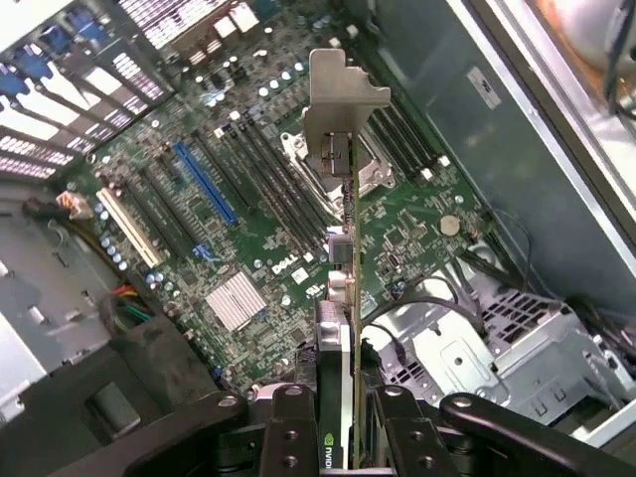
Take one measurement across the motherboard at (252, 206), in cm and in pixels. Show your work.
Real size ≈ 30.9 cm
Edges: (142, 283), (408, 99)
Size in pixels = √((408 − 142)² + (283 − 99)²) = 323 px
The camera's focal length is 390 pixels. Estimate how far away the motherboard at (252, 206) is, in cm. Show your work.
Depth = focal length × real size / size in pixels = 390 × 30.9 / 323 = 37.3 cm
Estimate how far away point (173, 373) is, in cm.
30.4
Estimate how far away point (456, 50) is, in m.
0.26
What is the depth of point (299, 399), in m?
0.10
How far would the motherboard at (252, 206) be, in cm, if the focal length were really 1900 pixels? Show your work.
Depth = focal length × real size / size in pixels = 1900 × 30.9 / 323 = 181.8 cm
